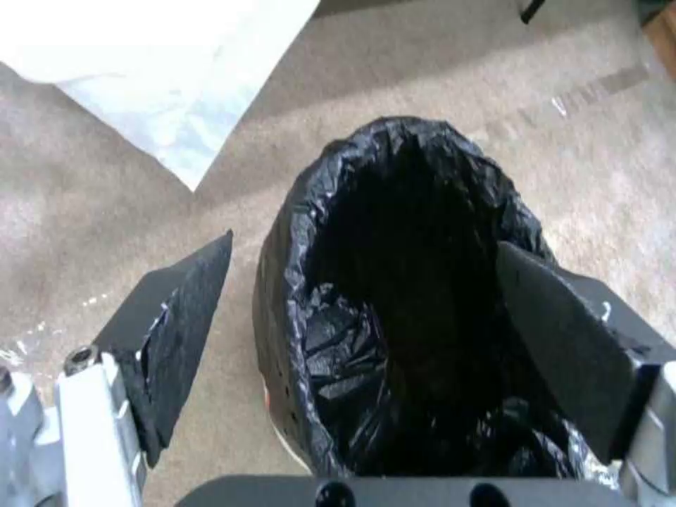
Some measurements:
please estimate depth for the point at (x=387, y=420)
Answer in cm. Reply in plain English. The camera sees the point at (x=387, y=420) at a depth of 49.3 centimetres.
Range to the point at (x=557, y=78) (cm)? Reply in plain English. The point at (x=557, y=78) has a depth from the camera of 88.8 centimetres.
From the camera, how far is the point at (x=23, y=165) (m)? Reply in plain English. In camera coordinates, the point at (x=23, y=165) has a depth of 0.433 metres.
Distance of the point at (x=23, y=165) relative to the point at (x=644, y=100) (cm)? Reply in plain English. As the crow flies, the point at (x=644, y=100) to the point at (x=23, y=165) is 147.8 centimetres.
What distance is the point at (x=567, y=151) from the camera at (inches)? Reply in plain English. The point at (x=567, y=151) appears at a camera distance of 32.5 inches.
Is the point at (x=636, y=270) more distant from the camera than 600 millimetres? yes
